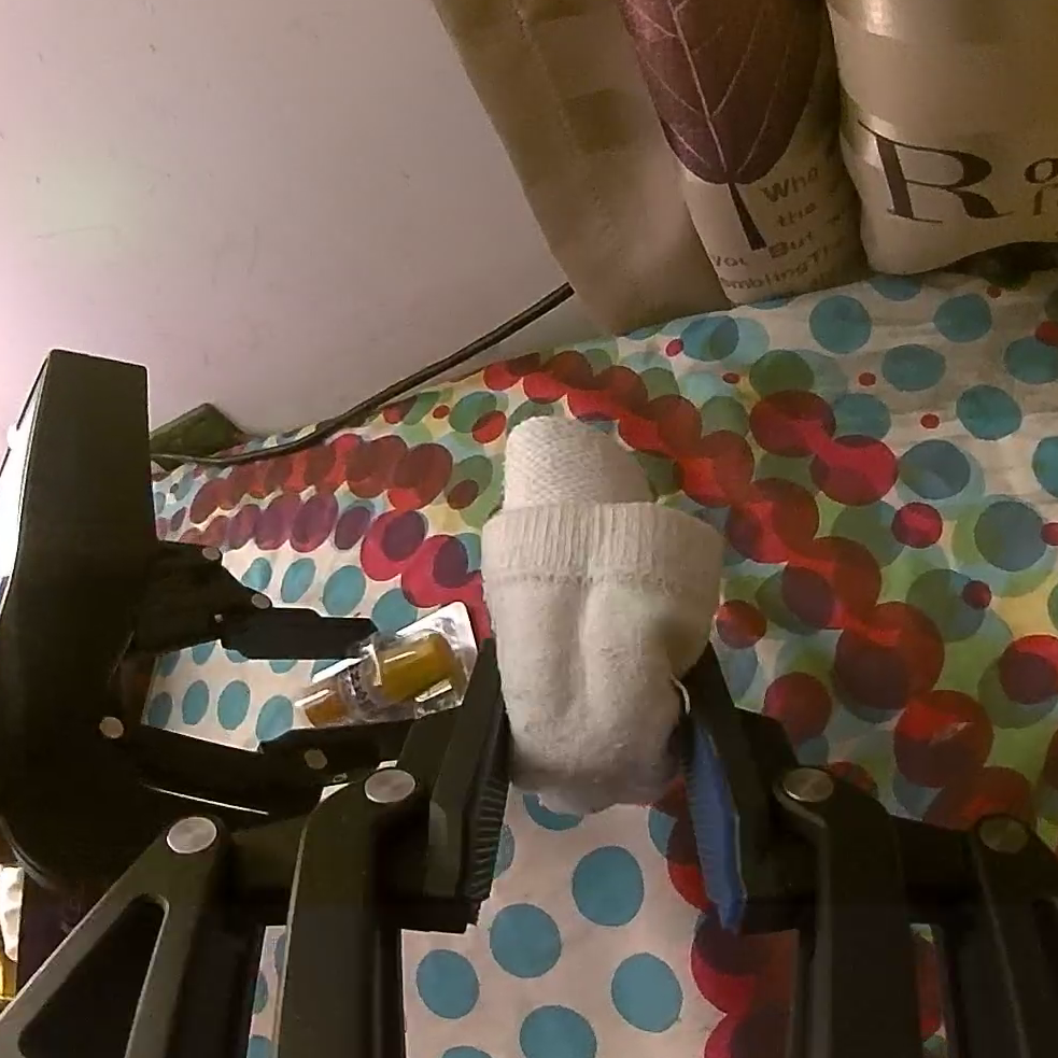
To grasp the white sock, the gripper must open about 36 mm.
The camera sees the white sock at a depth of 101 mm.
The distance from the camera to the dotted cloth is 190 mm.
